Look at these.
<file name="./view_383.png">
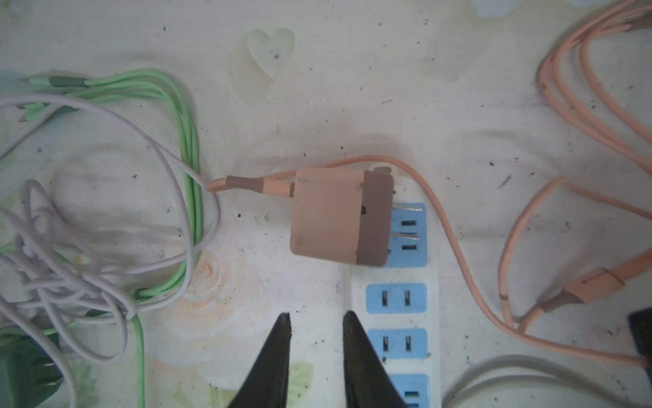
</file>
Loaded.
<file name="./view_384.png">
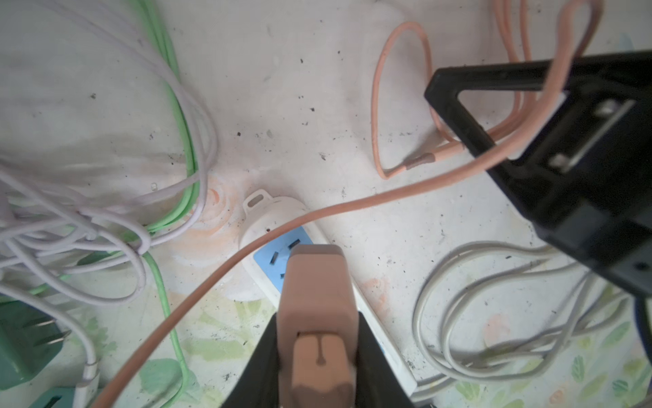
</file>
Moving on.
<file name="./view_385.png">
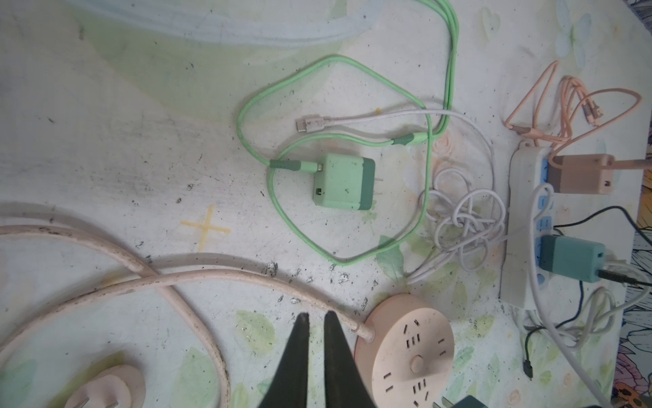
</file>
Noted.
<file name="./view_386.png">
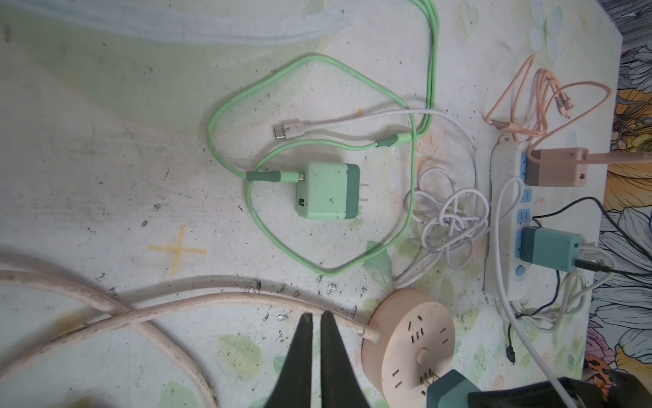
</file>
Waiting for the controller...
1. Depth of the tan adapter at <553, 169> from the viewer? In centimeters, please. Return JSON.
{"value_cm": 26.2}
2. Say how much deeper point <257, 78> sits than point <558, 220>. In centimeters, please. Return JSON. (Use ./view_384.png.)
{"value_cm": 5.8}
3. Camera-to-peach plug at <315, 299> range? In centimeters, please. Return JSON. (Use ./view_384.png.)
{"value_cm": 7.4}
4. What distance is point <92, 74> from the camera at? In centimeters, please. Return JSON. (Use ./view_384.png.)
{"value_cm": 12.7}
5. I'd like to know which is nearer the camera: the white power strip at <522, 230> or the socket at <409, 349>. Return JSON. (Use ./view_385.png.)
{"value": "socket"}
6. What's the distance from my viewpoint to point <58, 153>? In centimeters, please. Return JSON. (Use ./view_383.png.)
{"value_cm": 16.5}
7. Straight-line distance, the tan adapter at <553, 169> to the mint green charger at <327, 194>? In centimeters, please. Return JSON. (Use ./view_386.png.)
{"value_cm": 28.0}
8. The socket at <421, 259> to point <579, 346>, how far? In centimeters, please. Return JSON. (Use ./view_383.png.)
{"value_cm": 13.6}
